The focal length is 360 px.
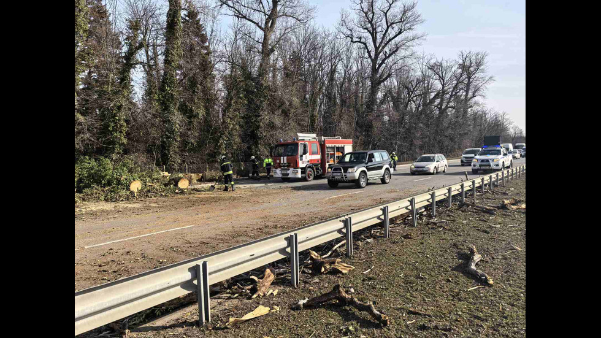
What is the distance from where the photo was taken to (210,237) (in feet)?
27.4

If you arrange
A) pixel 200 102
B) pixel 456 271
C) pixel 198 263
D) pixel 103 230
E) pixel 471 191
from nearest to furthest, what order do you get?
pixel 198 263, pixel 456 271, pixel 103 230, pixel 471 191, pixel 200 102

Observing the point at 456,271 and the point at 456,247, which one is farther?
the point at 456,247

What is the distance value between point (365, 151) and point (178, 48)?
15.1m

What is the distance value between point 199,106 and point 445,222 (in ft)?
71.4

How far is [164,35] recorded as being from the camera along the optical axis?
24.8m

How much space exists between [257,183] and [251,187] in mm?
2488

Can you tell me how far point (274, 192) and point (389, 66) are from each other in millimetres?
36445

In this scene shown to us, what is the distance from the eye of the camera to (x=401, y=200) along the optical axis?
8.76 meters

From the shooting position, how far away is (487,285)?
502 centimetres

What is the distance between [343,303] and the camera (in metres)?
4.41

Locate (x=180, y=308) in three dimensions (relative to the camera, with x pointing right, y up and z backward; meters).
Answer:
(-1.56, -1.81, -4.65)

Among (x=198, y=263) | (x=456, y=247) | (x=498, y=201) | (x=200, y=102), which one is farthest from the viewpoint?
(x=200, y=102)

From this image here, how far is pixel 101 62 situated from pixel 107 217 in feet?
40.7

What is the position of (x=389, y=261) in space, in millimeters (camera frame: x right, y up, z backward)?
(1533, -1580, -6141)

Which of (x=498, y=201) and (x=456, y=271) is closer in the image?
(x=456, y=271)

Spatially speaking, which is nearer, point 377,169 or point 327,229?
point 327,229

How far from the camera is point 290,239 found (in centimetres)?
525

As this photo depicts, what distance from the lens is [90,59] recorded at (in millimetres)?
18984

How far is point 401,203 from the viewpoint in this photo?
28.1 ft

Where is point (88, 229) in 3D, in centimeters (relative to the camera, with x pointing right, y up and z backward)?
(-580, -164, -975)

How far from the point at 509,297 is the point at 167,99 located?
23.6 metres

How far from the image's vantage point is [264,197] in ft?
52.7
